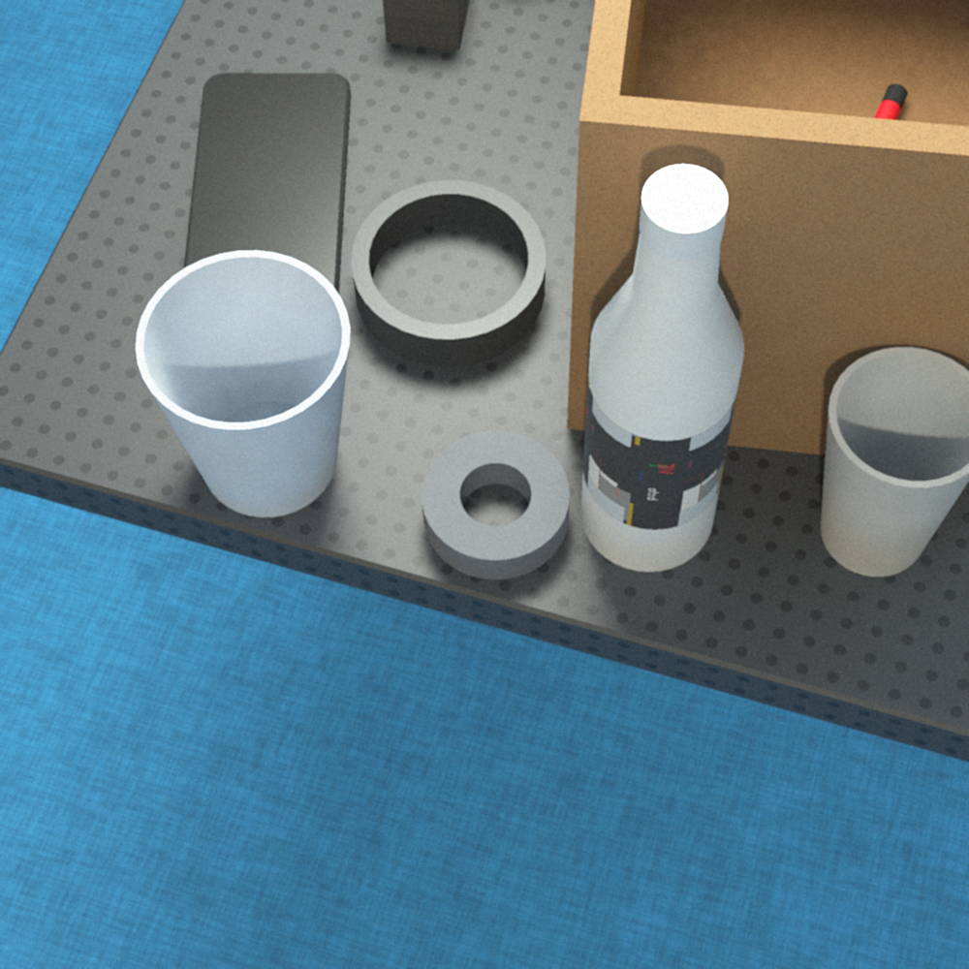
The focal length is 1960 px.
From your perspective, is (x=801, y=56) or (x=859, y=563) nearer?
(x=859, y=563)

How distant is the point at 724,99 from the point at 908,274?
258 mm

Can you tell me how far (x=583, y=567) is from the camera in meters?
0.874

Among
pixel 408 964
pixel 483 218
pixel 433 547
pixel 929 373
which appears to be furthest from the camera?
pixel 408 964

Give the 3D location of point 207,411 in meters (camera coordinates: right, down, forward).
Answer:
(-0.126, -0.033, 0.895)

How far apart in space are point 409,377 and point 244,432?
0.144m

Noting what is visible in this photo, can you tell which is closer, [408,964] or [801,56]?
[801,56]

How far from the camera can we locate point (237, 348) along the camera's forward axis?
2.892 feet

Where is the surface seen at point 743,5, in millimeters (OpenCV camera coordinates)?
(136, -252, 1031)

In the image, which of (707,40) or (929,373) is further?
(707,40)

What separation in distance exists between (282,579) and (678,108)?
1.113 metres

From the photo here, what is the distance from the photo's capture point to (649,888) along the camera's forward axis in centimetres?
163.4

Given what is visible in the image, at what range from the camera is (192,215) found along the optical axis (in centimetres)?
96.3

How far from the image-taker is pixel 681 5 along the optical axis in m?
1.031

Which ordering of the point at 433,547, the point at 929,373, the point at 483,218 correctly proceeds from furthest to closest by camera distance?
the point at 483,218 > the point at 433,547 > the point at 929,373

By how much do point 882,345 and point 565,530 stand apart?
0.164 m

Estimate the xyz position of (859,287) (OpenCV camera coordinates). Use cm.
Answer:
(15.0, -7.9, 78.4)

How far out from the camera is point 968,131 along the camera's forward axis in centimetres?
71.2

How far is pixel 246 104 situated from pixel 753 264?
33.2cm

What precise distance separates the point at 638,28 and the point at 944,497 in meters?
0.279

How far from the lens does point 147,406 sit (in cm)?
91.9

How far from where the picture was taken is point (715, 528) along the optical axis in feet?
2.895

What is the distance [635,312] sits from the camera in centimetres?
73.1
